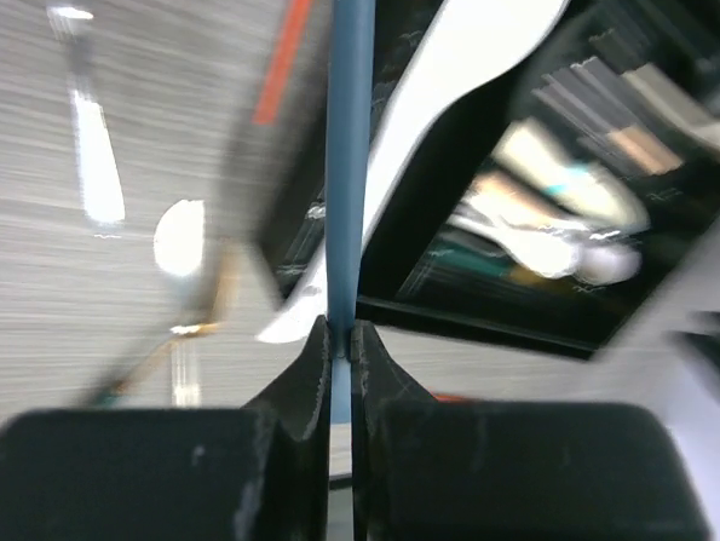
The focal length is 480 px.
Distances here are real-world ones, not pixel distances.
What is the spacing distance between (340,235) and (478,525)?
85mm

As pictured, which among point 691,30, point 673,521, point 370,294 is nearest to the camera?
point 673,521

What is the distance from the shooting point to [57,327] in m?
0.236

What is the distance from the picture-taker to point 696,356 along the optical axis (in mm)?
426

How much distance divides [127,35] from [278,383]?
160mm

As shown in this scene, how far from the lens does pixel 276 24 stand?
0.654 ft

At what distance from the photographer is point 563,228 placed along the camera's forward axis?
0.340 m

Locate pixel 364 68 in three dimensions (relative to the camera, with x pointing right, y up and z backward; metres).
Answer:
(0.001, 0.040, -0.092)

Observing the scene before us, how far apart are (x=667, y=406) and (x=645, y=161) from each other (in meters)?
0.614

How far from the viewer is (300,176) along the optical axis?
23.5cm

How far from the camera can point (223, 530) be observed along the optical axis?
0.096 feet

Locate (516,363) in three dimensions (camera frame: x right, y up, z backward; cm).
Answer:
(15.0, -8.9, -45.7)

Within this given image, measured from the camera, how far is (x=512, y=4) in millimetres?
192

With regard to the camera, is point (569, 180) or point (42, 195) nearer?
point (42, 195)

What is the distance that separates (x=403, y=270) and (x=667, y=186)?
0.844 ft

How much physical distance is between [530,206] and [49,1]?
0.264 m

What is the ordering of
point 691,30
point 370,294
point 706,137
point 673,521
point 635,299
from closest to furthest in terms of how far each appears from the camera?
point 673,521 → point 370,294 → point 691,30 → point 706,137 → point 635,299

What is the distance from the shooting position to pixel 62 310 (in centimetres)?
23.1

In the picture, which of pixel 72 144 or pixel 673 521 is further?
pixel 72 144

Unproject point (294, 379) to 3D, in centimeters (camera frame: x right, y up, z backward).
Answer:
(-1.3, -2.1, -9.3)

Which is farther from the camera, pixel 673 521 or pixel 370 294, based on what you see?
pixel 370 294

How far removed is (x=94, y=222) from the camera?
21.4 cm

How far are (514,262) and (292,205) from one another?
0.181 meters
